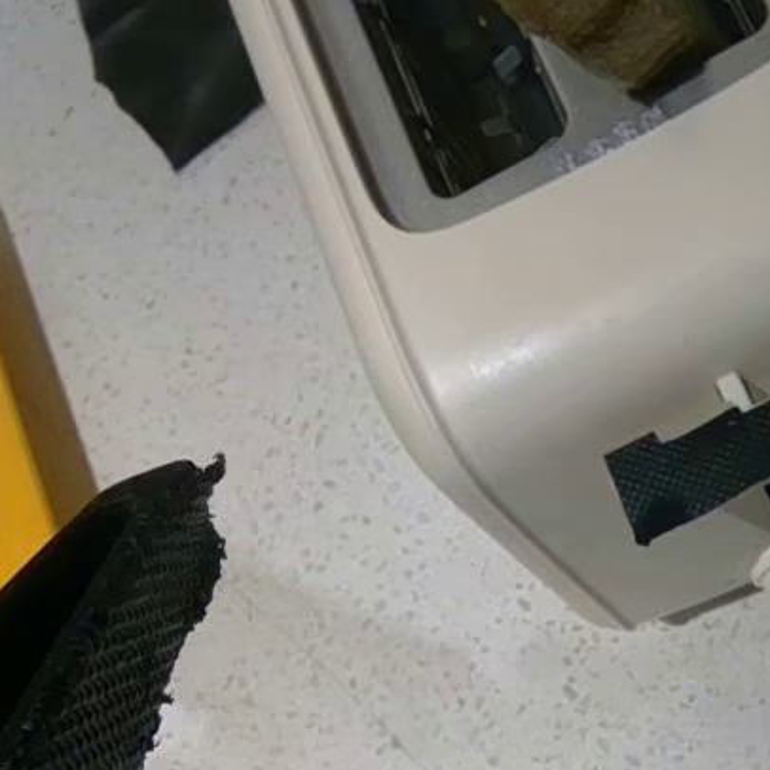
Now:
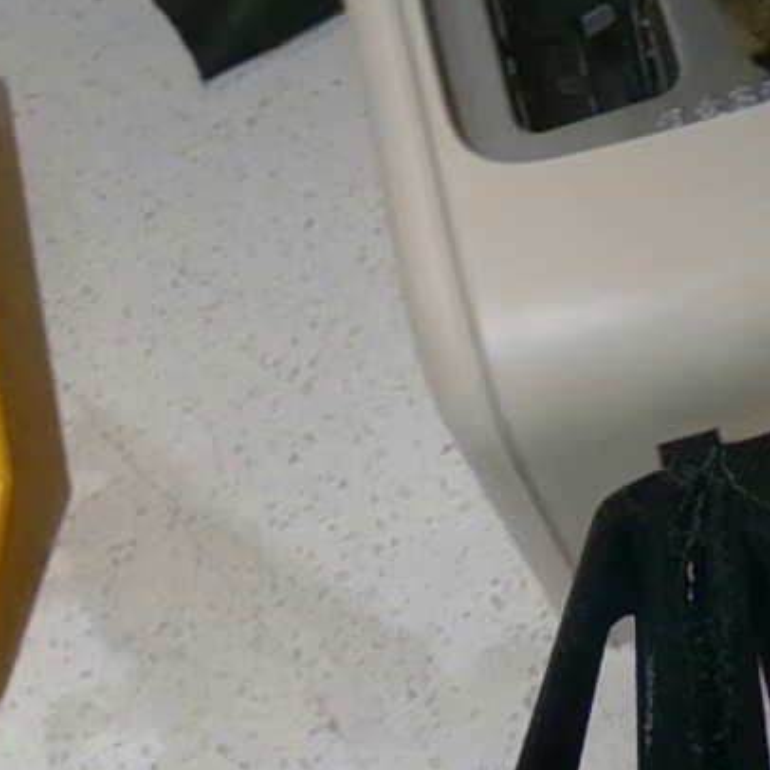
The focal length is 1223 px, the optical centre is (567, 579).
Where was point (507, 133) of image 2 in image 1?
[425, 203]
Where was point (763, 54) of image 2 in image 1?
[636, 89]
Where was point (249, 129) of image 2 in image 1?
[225, 208]
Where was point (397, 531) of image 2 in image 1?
[423, 555]
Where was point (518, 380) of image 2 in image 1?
[470, 421]
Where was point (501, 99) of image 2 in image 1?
[416, 172]
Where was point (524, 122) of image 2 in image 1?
[443, 185]
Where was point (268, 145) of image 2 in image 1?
[245, 219]
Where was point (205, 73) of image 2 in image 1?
[176, 163]
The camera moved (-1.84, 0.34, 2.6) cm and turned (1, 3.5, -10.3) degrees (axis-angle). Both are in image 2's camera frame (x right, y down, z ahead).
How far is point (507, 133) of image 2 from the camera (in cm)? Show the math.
Match in image 1: (425, 203)
Lens distortion: small
With the camera's turn undone = (425, 203) rotated by (-1, -3.5, 10.3) degrees = (418, 197)
Disparity in x = 418 - 507 = -89 px
Pixels from centre = 418 - 567 = -149 px
Depth = (focal length · move right - pixels from centre · move ahead) / disparity = (1223 · (-1.84) - (-149) · 2.6) / (-89) = (-2250.32 - (-387.4)) / (-89) = -1862.92 / (-89) = 20.9 cm
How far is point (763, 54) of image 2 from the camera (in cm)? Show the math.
Match in image 1: (636, 89)
Lens distortion: small
With the camera's turn undone = (636, 89) rotated by (-1, -3.5, 10.3) degrees = (645, 129)
Disparity in x = 645 - 763 = -118 px
Pixels from centre = 645 - 567 = 78 px
Depth = (focal length · move right - pixels from centre · move ahead) / disparity = (1223 · (-1.84) - 78 · 2.6) / (-118) = (-2250.32 - 202.8) / (-118) = -2453.12 / (-118) = 20.8 cm
